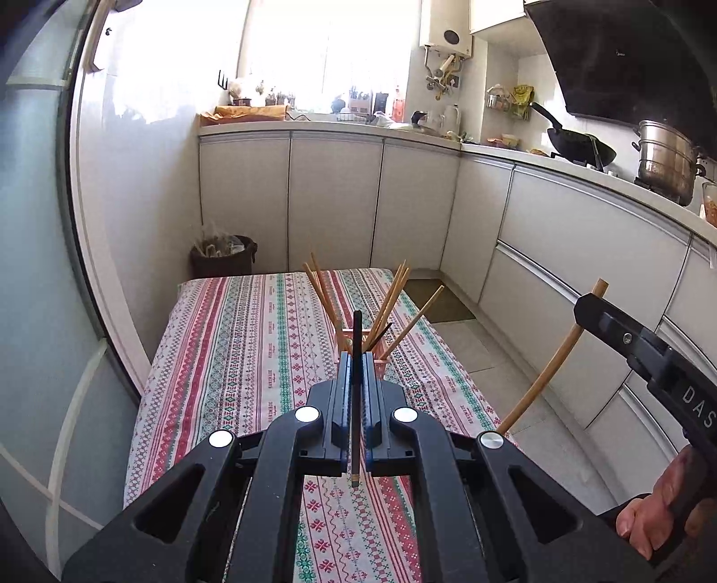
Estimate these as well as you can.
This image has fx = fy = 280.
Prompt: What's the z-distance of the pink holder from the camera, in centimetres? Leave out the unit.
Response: 36.6

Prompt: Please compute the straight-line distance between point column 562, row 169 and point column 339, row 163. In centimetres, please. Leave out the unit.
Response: 85.9

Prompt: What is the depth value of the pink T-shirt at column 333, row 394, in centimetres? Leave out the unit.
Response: no pink T-shirt visible

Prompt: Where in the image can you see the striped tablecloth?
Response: column 233, row 341

